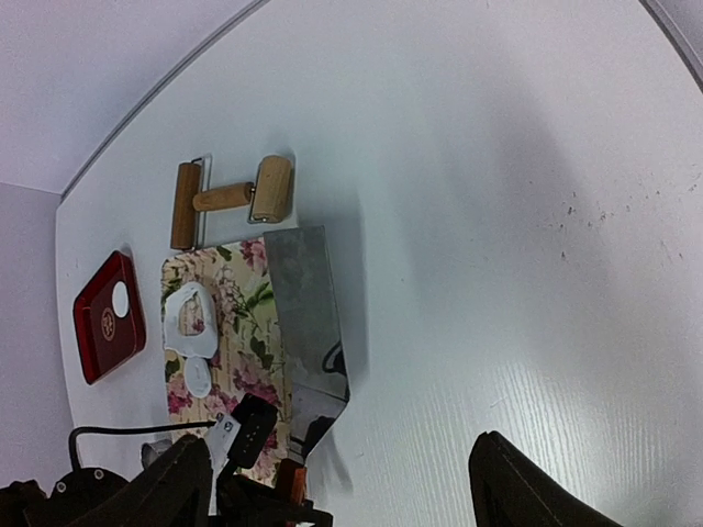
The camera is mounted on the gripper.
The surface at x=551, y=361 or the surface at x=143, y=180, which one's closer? the surface at x=551, y=361
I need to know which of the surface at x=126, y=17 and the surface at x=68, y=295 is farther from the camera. the surface at x=68, y=295
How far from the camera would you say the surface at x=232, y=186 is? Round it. 37 cm
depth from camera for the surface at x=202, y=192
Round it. 40 cm
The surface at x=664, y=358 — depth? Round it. 19 cm
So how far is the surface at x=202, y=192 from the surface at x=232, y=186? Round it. 5 cm
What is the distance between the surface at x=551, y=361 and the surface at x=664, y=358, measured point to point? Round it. 9 cm
